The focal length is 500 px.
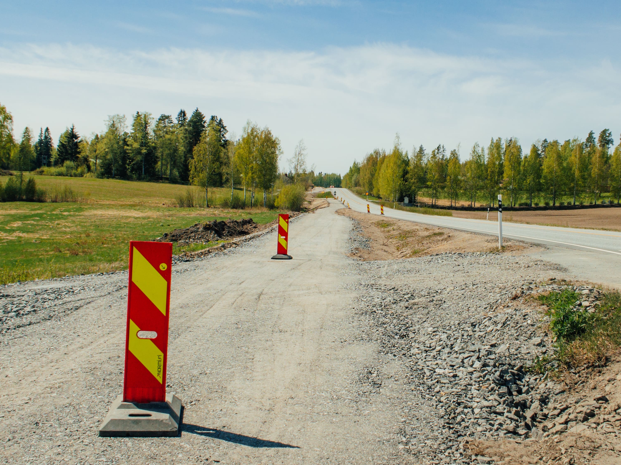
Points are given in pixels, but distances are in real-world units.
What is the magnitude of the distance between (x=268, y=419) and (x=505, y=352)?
3155 mm

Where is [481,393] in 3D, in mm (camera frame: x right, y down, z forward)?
(1833, 1712, 5272)

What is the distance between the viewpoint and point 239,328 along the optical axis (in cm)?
797

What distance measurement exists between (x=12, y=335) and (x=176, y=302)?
2.76 m

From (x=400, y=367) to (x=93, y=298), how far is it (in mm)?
6602

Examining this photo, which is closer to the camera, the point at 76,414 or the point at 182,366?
the point at 76,414

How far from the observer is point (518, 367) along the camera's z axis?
19.0 ft

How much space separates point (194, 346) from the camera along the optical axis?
703 centimetres

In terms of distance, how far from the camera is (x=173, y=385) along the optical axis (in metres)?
5.63

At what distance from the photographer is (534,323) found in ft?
22.1

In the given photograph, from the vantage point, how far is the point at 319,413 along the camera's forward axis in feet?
16.1

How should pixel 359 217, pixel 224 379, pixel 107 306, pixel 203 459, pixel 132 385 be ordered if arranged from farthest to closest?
pixel 359 217
pixel 107 306
pixel 224 379
pixel 132 385
pixel 203 459

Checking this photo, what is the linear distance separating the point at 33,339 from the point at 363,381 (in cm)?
480

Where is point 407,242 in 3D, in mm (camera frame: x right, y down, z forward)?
(4928, 529, 25014)

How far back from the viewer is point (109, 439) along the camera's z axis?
4398mm

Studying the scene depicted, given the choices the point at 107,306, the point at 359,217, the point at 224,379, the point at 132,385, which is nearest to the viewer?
the point at 132,385

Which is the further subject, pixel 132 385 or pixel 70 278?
pixel 70 278

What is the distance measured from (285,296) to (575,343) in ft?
19.2

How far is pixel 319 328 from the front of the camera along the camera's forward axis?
798 centimetres

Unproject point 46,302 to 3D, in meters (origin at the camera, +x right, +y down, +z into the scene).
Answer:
(-4.90, 1.32, 9.86)

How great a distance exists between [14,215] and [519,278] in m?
42.5

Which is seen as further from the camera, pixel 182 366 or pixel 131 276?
pixel 182 366

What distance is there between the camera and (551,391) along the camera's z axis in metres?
5.17
